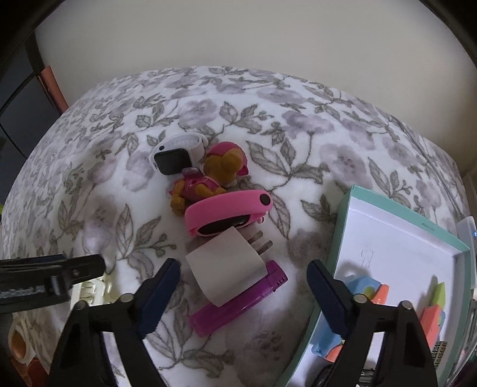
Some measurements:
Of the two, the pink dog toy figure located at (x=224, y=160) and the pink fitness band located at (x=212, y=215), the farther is the pink dog toy figure.
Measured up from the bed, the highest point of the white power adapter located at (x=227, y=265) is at 3.3 cm.
